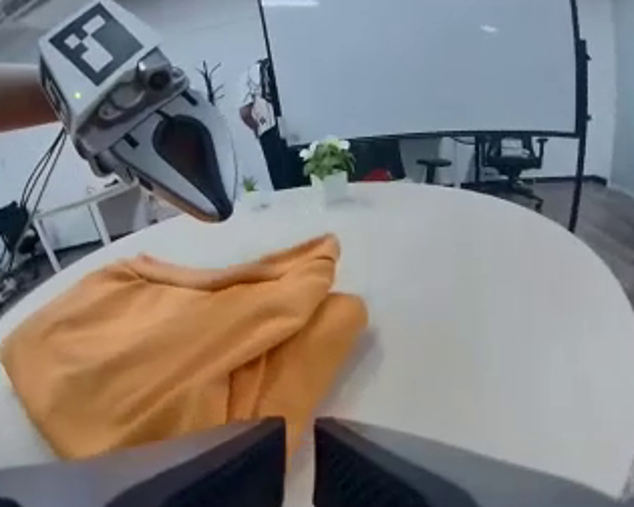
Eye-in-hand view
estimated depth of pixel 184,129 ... 0.24 m
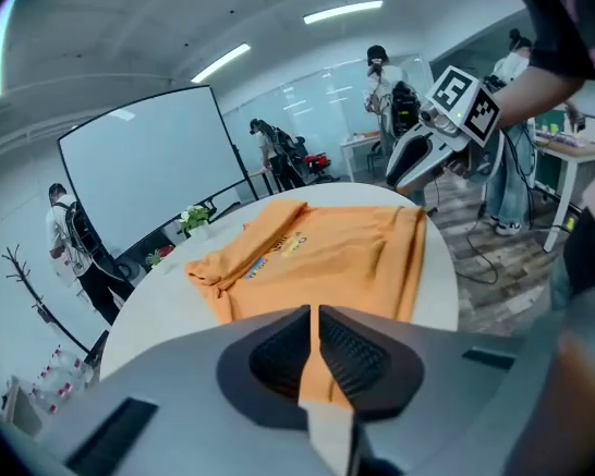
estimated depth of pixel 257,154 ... 3.75 m
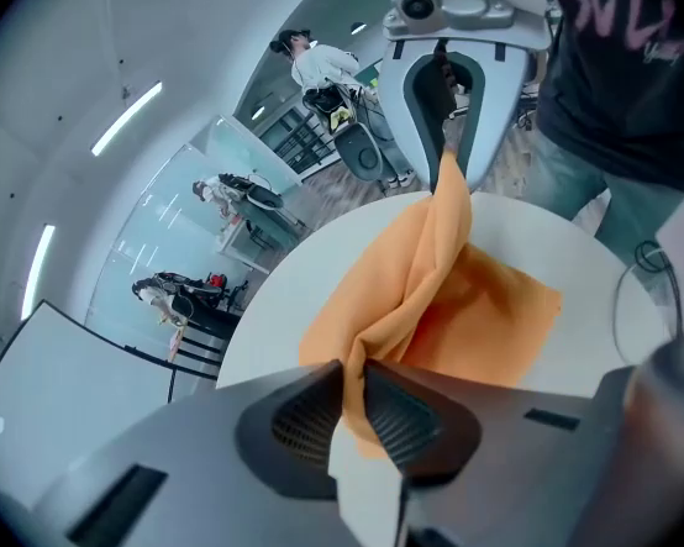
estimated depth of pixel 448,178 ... 0.10 m
